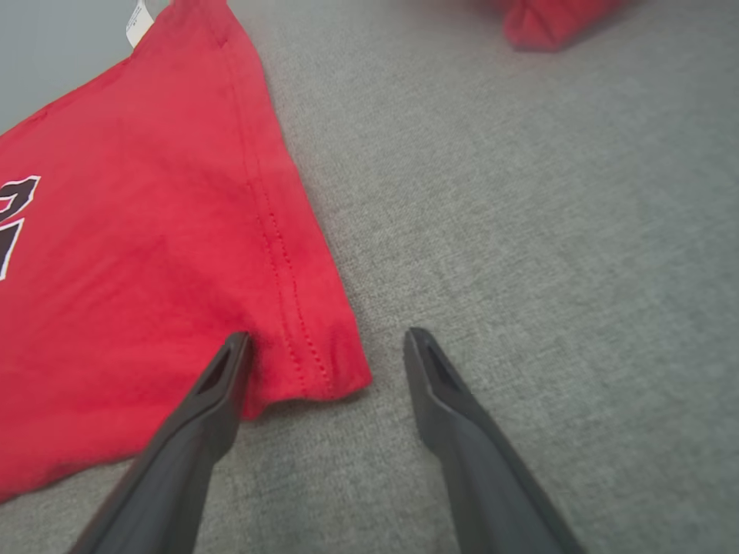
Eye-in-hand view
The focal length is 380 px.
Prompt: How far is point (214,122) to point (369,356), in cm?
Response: 13.6 cm

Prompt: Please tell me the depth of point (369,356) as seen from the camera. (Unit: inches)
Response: 4.0 in

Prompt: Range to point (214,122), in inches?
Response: 6.8 in

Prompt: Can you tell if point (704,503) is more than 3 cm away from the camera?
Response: Yes

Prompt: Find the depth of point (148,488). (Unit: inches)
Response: 2.2 in

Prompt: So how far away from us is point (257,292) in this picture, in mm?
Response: 112 mm

